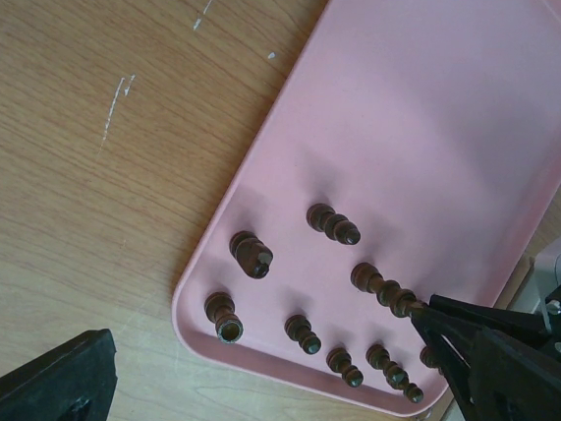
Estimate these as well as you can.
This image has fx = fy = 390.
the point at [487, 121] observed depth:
0.259 metres
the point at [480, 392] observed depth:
0.087 metres
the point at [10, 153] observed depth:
0.173 metres
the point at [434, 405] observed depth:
0.285 metres
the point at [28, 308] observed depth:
0.188 metres
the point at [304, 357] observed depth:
0.247 metres
